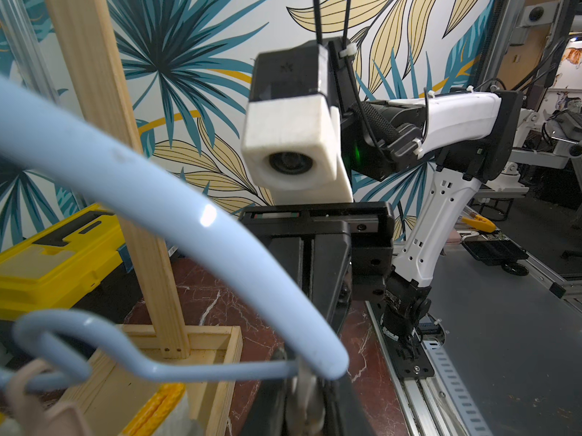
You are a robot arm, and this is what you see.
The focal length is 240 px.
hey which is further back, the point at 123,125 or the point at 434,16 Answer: the point at 434,16
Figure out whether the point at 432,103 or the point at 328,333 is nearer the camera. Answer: the point at 328,333
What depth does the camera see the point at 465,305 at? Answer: 0.578 m
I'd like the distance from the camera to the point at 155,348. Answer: 0.481 m
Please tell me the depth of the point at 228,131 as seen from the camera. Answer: 0.629 m
